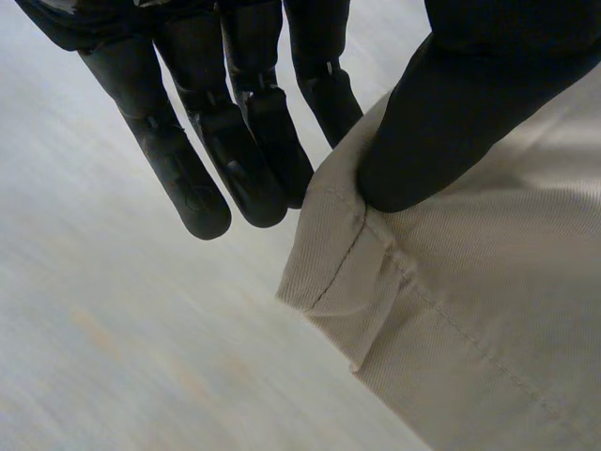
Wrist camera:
Pixel (365,398) has a depth from the camera of 48.8 centimeters.
Pixel (82,138) has a depth from the camera of 62.8 centimeters.
Pixel (87,201) has a depth from the camera of 59.0 centimeters.
Pixel (60,235) has a depth from the camera of 57.3 centimeters.
Pixel (253,304) has a depth from the camera of 53.1 centimeters.
Pixel (77,154) has a depth from the camera of 61.8 centimeters.
The camera depth at pixel (206,437) is 47.9 centimeters.
